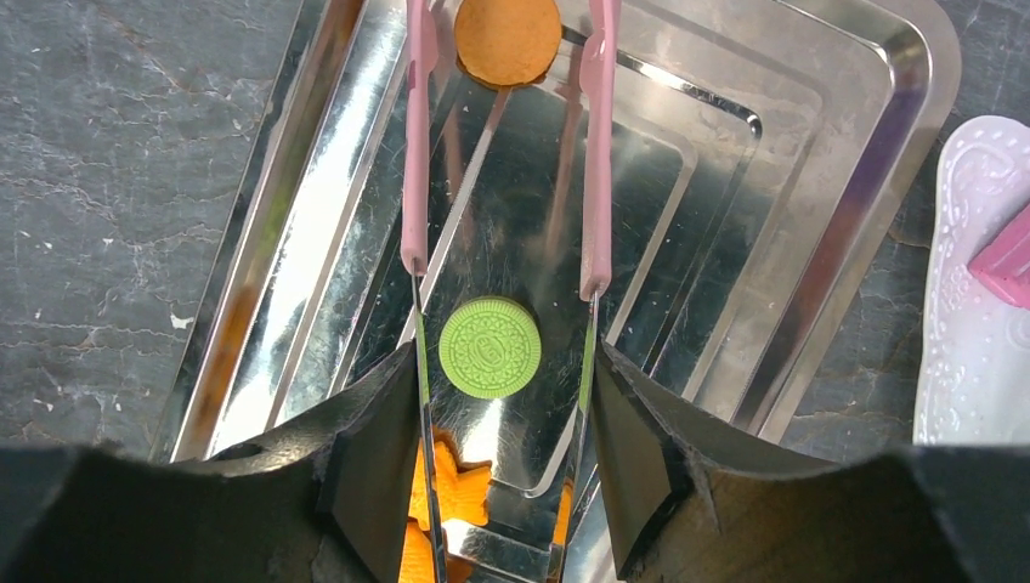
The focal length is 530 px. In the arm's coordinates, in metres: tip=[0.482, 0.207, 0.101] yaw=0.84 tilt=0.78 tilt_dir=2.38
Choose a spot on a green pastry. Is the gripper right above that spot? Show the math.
Green pastry: pixel (490, 347)
Where the gripper would land: (503, 312)
Gap right in the image ≈ -0.006 m
Gap up in the image ≈ -0.016 m
Image right, in the arm's axes = (cos(yaw), sin(yaw)) = (cos(0.84), sin(0.84)) = (0.667, 0.745)
Image up, in the arm's axes = (-sin(yaw), cos(yaw)) = (-0.745, 0.667)
Move = gap right × image right + gap up × image up = -0.006 × (0.667, 0.745) + (-0.016) × (-0.745, 0.667) = (0.008, -0.015) m
Goal = tip + move = (0.482, 0.207) + (0.008, -0.015) = (0.490, 0.192) m
Length of the move = √(0.008² + (-0.015)²) = 0.017 m
Lined up (within 0.02 m)? 0.017 < 0.02, so yes
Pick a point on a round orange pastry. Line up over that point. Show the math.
Round orange pastry: pixel (507, 39)
Where the gripper would land: (503, 312)
Gap right in the image ≈ 0.002 m
Gap up in the image ≈ 0.112 m
Image right, in the arm's axes = (cos(yaw), sin(yaw)) = (cos(0.84), sin(0.84)) = (0.667, 0.745)
Image up, in the arm's axes = (-sin(yaw), cos(yaw)) = (-0.745, 0.667)
Move = gap right × image right + gap up × image up = 0.002 × (0.667, 0.745) + 0.112 × (-0.745, 0.667) = (-0.082, 0.076) m
Goal = tip + move = (0.482, 0.207) + (-0.082, 0.076) = (0.400, 0.283) m
Length of the move = √((-0.082)² + 0.076²) = 0.112 m
Lined up before the move (within 0.02 m)? 0.112 ≥ 0.02, so no
